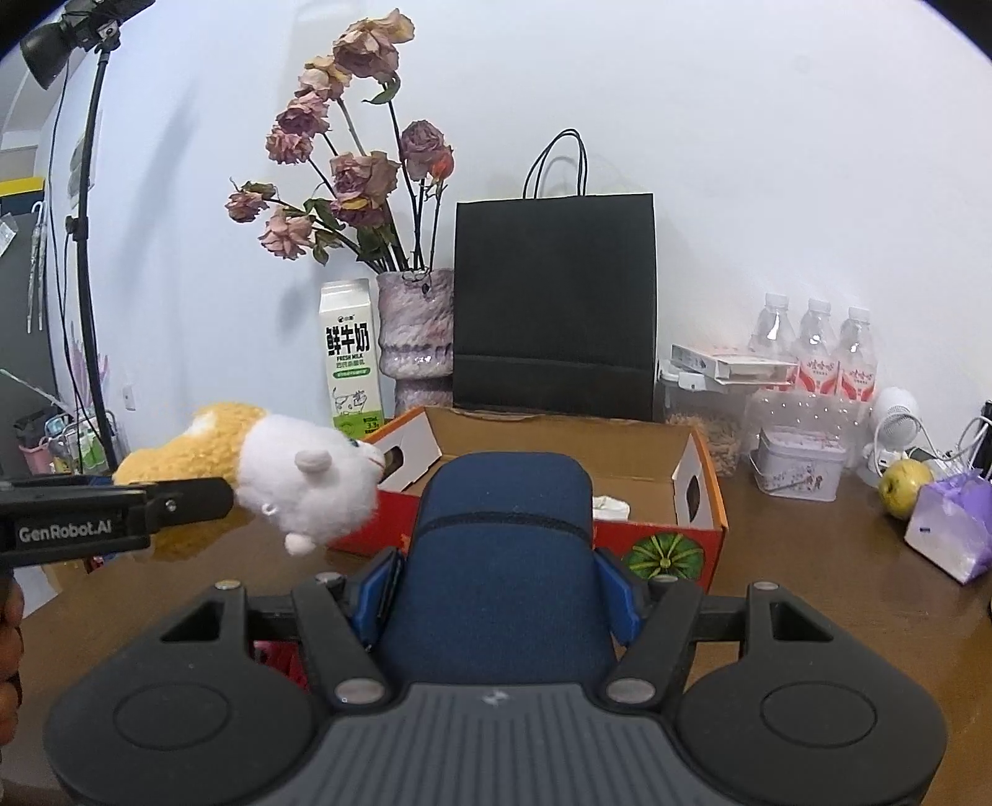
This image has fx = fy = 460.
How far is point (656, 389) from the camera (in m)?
0.52
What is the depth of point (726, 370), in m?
0.44
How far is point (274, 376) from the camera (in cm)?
89.4
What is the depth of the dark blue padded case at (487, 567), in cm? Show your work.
Real span ≈ 5.2 cm
Endpoints: (406, 567), (598, 569)
Apparent span = √((598 − 406)² + (569 − 567)²) = 192 px
Depth = focal length × real span / apparent span = 460 × 5.2 / 192 = 12.5 cm
